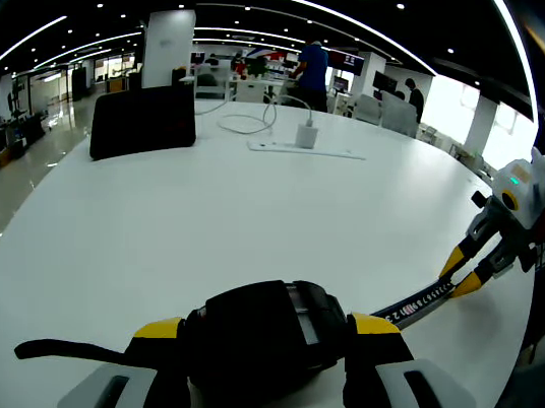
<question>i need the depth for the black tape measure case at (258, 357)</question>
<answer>5.9 centimeters</answer>
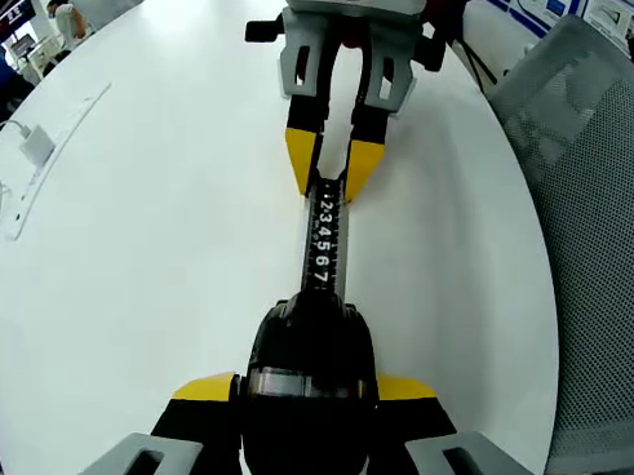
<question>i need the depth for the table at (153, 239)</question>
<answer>18.6 centimeters</answer>
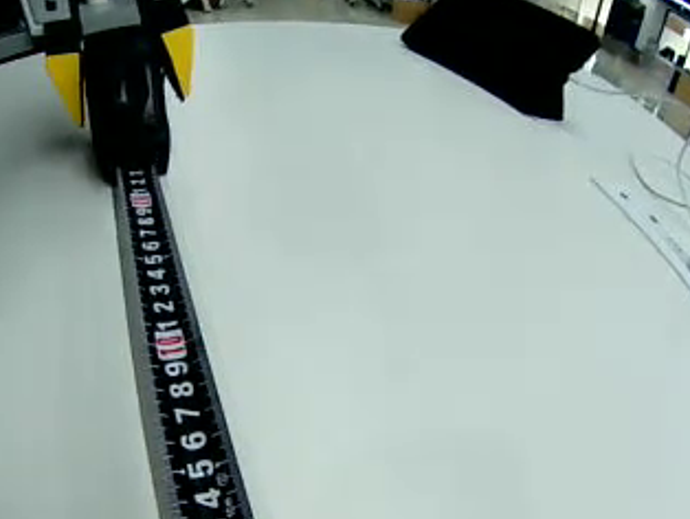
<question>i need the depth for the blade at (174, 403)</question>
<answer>13.7 centimeters</answer>
